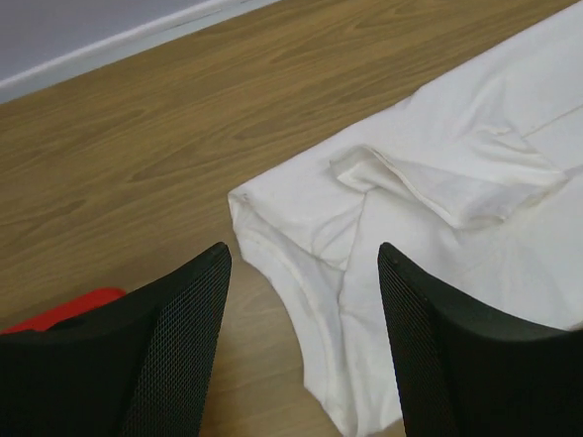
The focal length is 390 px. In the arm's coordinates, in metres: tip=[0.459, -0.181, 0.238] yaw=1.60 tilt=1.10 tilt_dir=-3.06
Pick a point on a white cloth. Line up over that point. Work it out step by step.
White cloth: at (495, 174)
Where the gripper would land: (335, 276)
Gap right in the picture ≈ 0.154 m
Gap up in the picture ≈ 0.093 m
Picture right, in the arm's axes = (cos(yaw), sin(yaw)) = (cos(1.60), sin(1.60)) = (-0.029, 1.000)
Picture up, in the arm's axes = (-sin(yaw), cos(yaw)) = (-1.000, -0.029)
Move = gap right · picture right + gap up · picture up = 0.154 · (-0.029, 1.000) + 0.093 · (-1.000, -0.029) = (-0.097, 0.151) m
Goal = tip + move = (0.459, -0.181) + (-0.097, 0.151) = (0.362, -0.030) m
Length of the move = √((-0.097)² + 0.151²) = 0.179 m
Lined up to begin with (within 0.02 m)? 0.179 ≥ 0.02, so no
